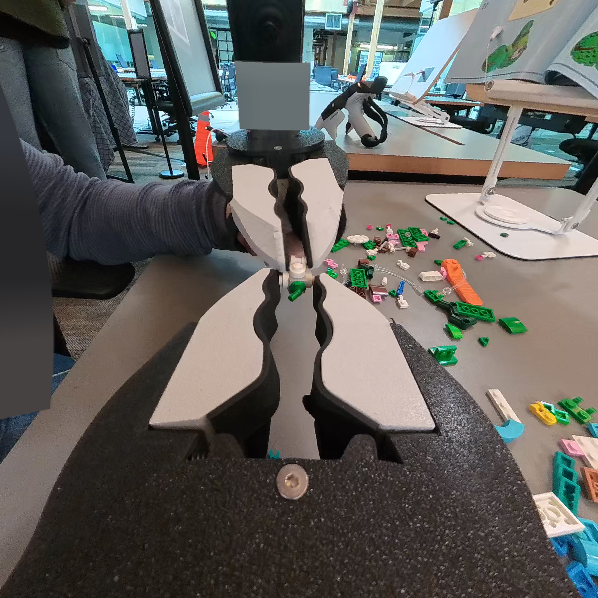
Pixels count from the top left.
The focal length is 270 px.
In camera coordinates, the orange brick separator at <461, 285> has a depth of 0.285 m.
Taking the grey table at <545, 326> as the reference, the point at <69, 226> is farther away by 0.055 m.
The picture puts the point at <144, 157> at a depth of 3.224 m.
In this image, the depth of the point at <430, 379> is roughly 0.075 m.
